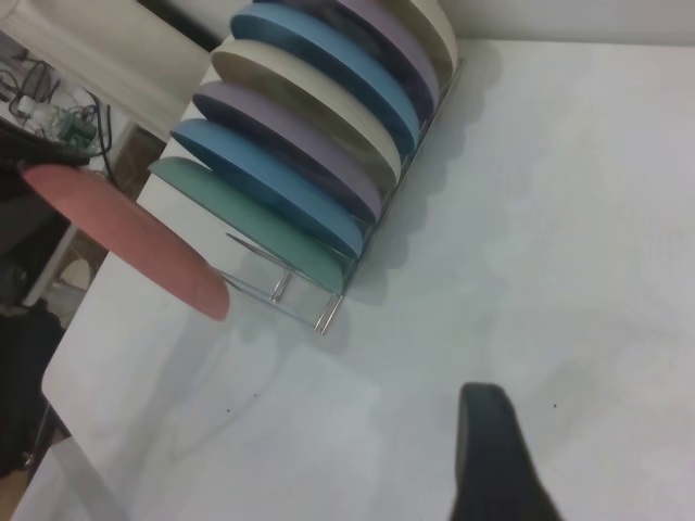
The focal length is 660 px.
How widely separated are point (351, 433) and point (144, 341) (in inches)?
14.55

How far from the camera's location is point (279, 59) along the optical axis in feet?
1.62

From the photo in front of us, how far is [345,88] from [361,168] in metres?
0.07

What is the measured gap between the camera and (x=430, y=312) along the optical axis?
55.4 cm

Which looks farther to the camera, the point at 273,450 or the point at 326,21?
the point at 273,450

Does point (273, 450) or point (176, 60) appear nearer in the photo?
point (273, 450)

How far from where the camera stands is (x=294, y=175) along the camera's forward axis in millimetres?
505

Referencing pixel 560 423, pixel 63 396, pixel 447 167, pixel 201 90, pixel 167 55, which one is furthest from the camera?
pixel 167 55

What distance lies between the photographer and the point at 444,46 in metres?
0.55

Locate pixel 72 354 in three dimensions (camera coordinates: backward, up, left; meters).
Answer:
(-0.939, -0.125, 0.380)

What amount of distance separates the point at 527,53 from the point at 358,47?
178 millimetres

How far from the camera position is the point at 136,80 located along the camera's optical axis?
136.7cm

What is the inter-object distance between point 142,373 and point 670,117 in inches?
24.50

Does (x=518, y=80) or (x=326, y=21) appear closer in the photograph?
(x=326, y=21)

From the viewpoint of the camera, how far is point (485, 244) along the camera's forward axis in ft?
1.78

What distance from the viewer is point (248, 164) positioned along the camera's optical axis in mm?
490

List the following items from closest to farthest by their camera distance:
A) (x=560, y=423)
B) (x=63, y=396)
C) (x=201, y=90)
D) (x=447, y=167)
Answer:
(x=560, y=423) < (x=201, y=90) < (x=447, y=167) < (x=63, y=396)

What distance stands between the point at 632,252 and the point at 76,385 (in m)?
0.73

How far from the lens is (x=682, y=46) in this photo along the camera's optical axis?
49.8cm

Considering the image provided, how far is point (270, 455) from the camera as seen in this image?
2.010ft

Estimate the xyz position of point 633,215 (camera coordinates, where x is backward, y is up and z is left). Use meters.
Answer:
(-0.471, 0.036, -0.206)

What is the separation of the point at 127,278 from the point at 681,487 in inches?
28.82

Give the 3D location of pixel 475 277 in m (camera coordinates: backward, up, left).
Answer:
(-0.538, -0.009, -0.109)
